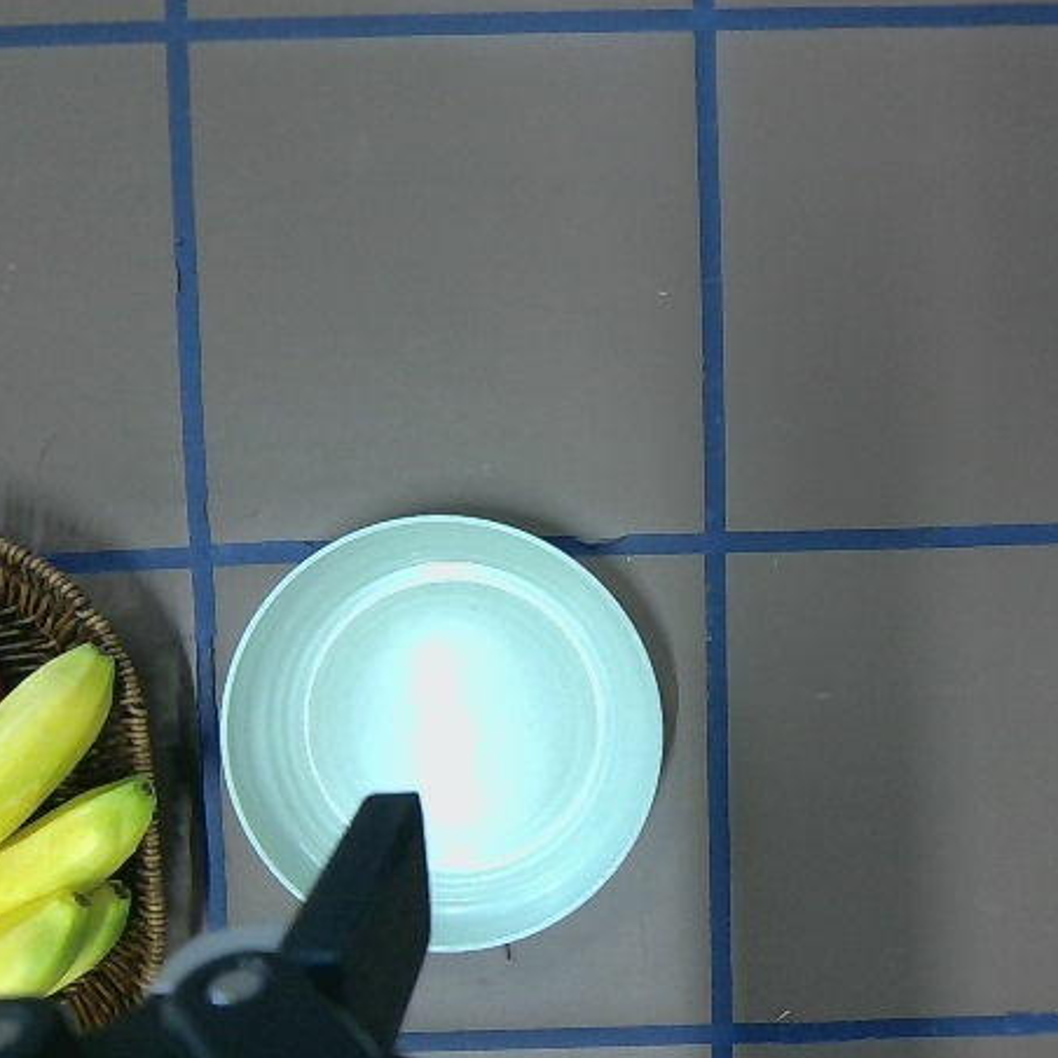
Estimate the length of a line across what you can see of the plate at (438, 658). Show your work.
Real size ~ 19.8 cm
Edges: (238, 646), (650, 809)
Size in pixels = sqrt((650 - 238)**2 + (809 - 646)**2) = 443 px
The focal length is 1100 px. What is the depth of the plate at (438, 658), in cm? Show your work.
Depth = focal length * real size / size in pixels = 1100 * 19.8 / 443 = 49.2 cm
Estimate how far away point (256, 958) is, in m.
0.10
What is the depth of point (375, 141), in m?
0.49
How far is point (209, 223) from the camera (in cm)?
49.7
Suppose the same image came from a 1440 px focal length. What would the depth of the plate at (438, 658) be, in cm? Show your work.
Depth = focal length * real size / size in pixels = 1440 * 19.8 / 443 = 64.4 cm
